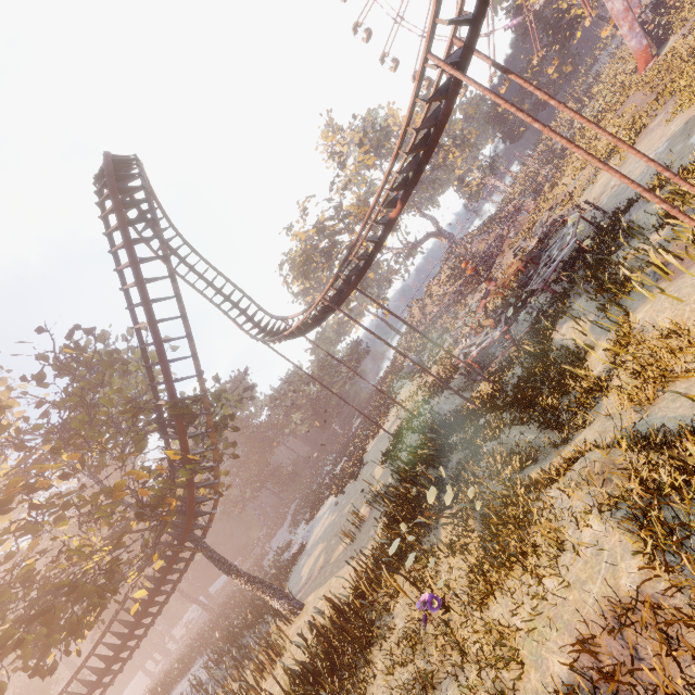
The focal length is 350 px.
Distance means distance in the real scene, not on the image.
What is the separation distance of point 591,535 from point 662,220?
12.2 meters

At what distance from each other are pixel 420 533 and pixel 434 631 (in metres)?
3.43

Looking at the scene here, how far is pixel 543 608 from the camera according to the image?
5699 mm

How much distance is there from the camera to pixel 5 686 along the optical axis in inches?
421

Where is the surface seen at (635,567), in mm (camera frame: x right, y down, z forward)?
(4029, 3073, 4855)

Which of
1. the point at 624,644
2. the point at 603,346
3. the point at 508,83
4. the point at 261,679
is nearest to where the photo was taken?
the point at 624,644

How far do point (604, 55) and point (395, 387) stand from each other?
69.4m

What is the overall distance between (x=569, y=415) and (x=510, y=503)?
5.08m

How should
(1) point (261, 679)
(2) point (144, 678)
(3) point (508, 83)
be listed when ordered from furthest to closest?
(2) point (144, 678)
(3) point (508, 83)
(1) point (261, 679)

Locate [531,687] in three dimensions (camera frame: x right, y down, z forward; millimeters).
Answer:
(2700, 4994, 5098)

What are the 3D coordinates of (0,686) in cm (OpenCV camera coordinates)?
(-1064, 1041, 1066)

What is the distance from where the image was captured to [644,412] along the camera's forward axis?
8188 mm

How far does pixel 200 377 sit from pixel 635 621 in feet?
52.0

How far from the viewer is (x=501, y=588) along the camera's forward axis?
6.44 metres

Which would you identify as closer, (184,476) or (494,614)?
(494,614)

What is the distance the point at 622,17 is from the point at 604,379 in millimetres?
44863

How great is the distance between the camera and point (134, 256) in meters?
14.5

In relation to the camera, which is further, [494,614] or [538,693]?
[494,614]

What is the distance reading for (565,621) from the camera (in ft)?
17.2

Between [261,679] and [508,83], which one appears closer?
[261,679]

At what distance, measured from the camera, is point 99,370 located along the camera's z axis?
18906mm

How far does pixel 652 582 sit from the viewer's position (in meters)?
4.56

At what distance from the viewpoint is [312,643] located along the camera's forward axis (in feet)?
37.7
